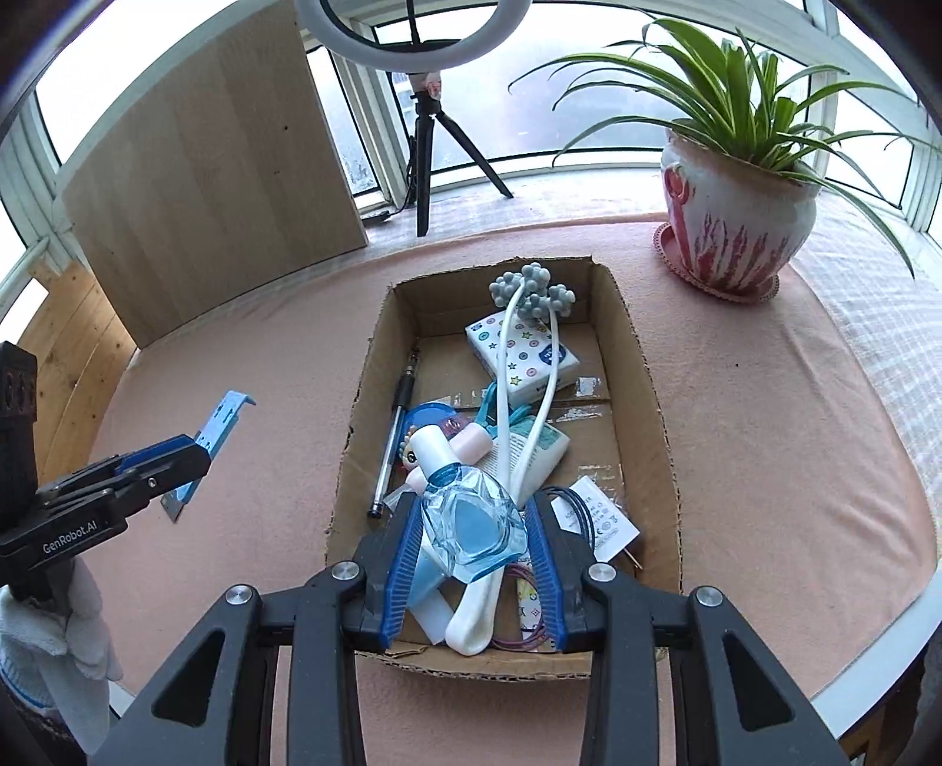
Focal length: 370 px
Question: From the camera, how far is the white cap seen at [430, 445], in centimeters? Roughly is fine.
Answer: 13 centimeters

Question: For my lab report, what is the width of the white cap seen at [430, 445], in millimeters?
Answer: 13 millimeters

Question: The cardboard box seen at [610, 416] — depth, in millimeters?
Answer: 244 millimeters

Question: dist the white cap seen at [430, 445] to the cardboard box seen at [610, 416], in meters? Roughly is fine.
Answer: 0.16 meters

